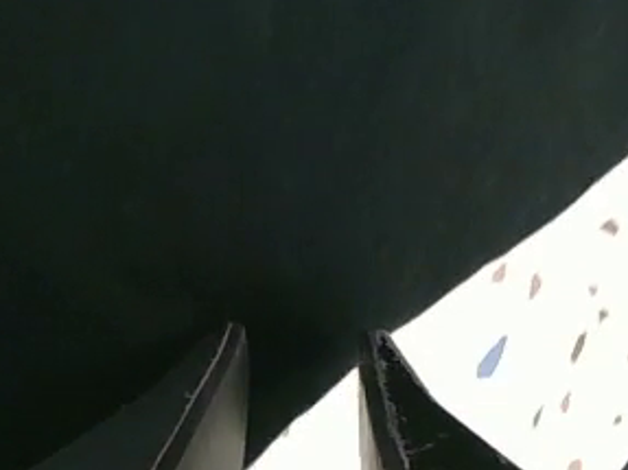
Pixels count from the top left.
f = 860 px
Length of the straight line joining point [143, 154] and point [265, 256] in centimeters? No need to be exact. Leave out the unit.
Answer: 4
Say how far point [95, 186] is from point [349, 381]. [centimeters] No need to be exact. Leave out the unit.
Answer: 11
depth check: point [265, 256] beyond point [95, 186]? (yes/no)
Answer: yes
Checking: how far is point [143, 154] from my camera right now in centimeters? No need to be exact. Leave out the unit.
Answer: 15
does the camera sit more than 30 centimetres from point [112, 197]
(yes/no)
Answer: no
